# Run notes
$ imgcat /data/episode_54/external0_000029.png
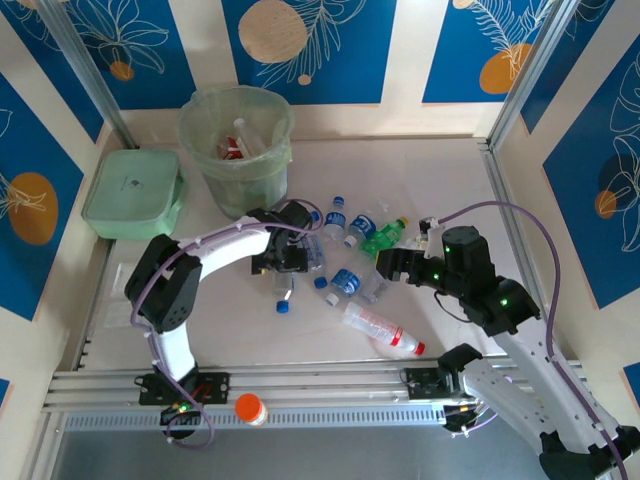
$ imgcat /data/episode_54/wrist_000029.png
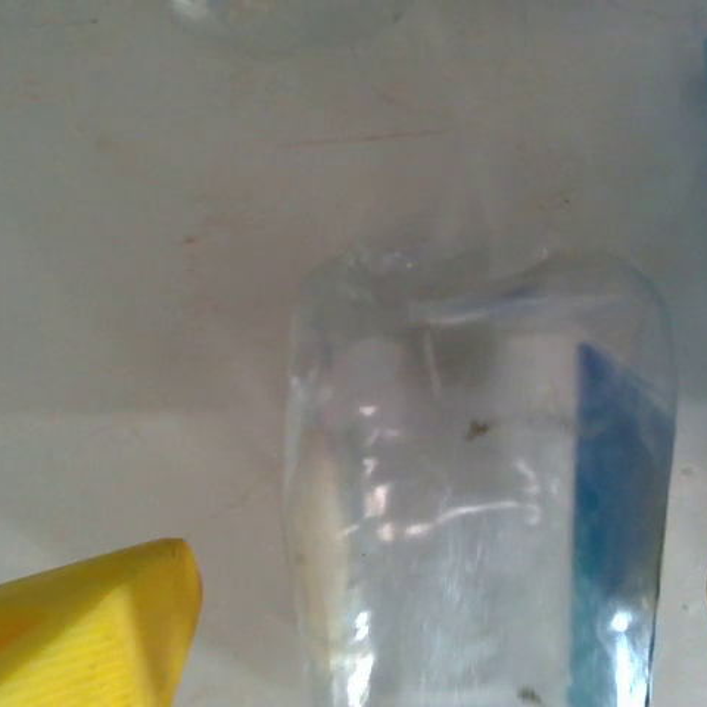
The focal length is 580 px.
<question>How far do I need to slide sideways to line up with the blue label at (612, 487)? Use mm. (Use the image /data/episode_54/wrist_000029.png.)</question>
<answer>right 31</answer>
